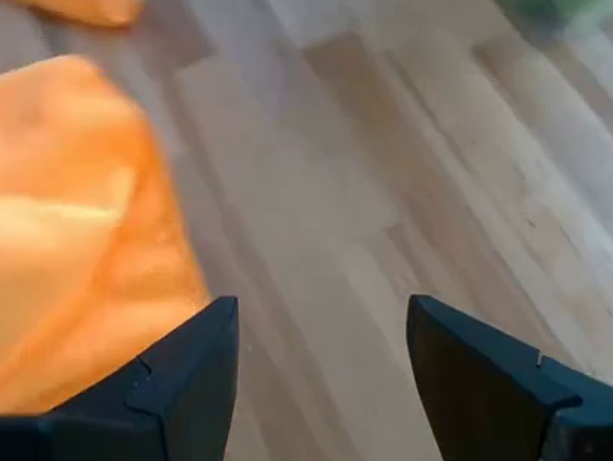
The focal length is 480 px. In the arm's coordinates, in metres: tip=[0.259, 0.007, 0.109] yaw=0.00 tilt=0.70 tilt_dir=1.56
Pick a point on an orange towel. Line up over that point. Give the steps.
Orange towel: pixel (0, 270)
Where the gripper would land: (306, 363)
Gap right in the picture ≈ -0.108 m
Gap up in the picture ≈ 0.025 m
Picture right, in the arm's axes = (cos(yaw), sin(yaw)) = (cos(0.00), sin(0.00)) = (1.000, 0.000)
Picture up, in the arm's axes = (-sin(yaw), cos(yaw)) = (0.000, 1.000)
Move = gap right · picture right + gap up · picture up = -0.108 · (1.000, 0.000) + 0.025 · (0.000, 1.000) = (-0.108, 0.025) m
Goal = tip + move = (0.259, 0.007) + (-0.108, 0.025) = (0.151, 0.032) m
Distance to move = √((-0.108)² + 0.025²) = 0.111 m
Already lined up (within 0.02 m)? 0.111 ≥ 0.02, so no
